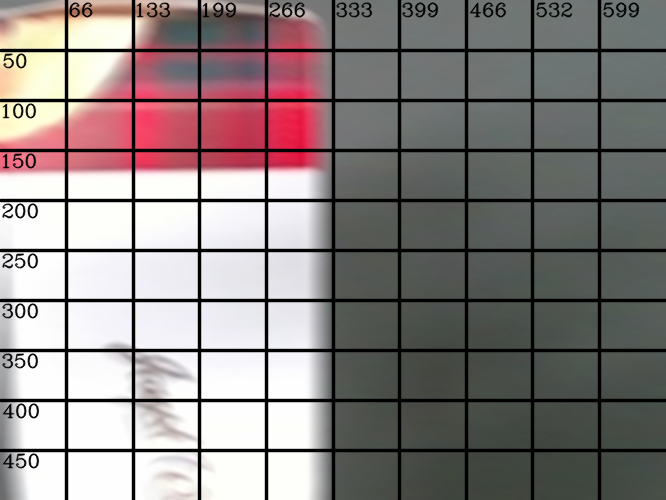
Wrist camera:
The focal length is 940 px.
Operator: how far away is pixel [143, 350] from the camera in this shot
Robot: approx. 10.8 cm
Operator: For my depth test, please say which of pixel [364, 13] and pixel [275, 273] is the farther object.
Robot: pixel [364, 13]
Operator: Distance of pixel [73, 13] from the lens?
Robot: approx. 10.7 cm
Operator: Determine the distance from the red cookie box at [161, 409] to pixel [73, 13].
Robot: approx. 4.6 cm
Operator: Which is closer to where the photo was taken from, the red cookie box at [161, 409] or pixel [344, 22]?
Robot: the red cookie box at [161, 409]
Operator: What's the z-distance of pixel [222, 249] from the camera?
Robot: approx. 10.9 cm
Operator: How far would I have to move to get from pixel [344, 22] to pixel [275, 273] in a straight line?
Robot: approx. 22.6 cm
